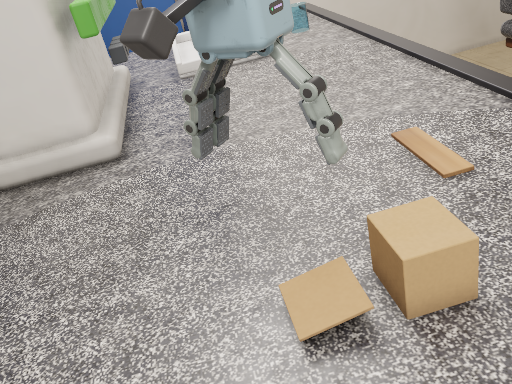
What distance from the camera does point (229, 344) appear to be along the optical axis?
0.53 m

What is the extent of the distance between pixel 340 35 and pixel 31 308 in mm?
1299

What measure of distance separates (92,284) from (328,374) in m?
0.37

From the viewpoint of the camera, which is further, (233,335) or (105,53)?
(105,53)

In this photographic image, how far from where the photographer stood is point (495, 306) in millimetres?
496

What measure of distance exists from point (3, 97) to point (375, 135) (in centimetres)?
74.3

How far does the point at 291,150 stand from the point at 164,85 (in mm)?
745

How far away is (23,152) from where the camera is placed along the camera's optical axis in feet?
3.42

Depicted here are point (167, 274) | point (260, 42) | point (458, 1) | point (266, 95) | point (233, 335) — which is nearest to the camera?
point (260, 42)

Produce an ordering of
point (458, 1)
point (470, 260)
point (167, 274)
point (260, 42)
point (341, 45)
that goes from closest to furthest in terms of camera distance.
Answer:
point (260, 42) < point (470, 260) < point (167, 274) < point (341, 45) < point (458, 1)

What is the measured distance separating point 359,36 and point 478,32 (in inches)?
102.09

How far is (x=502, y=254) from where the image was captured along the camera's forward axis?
22.00 inches

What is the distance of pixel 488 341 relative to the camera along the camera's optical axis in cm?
46.1

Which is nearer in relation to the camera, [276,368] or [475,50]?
[276,368]

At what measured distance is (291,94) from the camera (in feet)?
3.92

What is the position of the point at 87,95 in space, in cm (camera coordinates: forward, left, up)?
(107.1, 37.1, 21.3)

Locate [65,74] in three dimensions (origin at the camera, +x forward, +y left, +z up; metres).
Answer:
(0.991, 0.389, 0.240)

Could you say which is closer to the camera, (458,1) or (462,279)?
(462,279)

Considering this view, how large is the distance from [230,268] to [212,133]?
25.3cm

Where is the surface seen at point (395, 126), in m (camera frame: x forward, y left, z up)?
(0.913, -0.262, 0.123)

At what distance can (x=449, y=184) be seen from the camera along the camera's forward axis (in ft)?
2.32

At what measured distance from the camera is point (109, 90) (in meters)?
1.36

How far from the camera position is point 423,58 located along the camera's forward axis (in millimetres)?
1191
